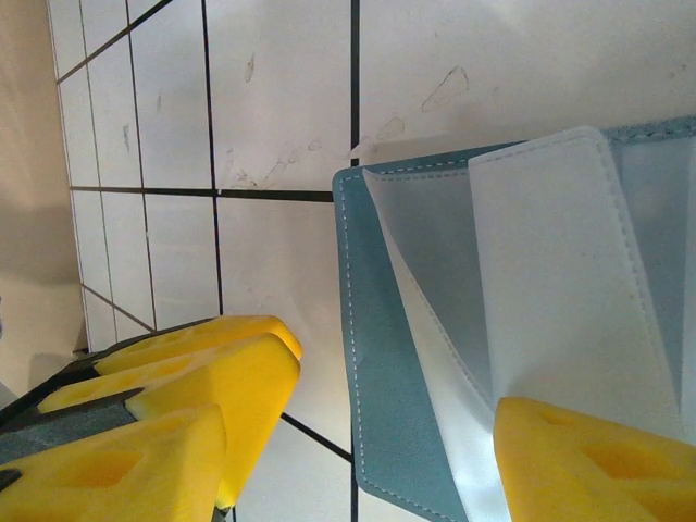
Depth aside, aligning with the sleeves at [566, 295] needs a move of 4.2cm to the right and 2.8cm up.
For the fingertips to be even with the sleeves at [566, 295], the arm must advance 0.7cm.
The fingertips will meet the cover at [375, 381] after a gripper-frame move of 0.7cm to the right, 2.1cm down and 3.7cm forward.
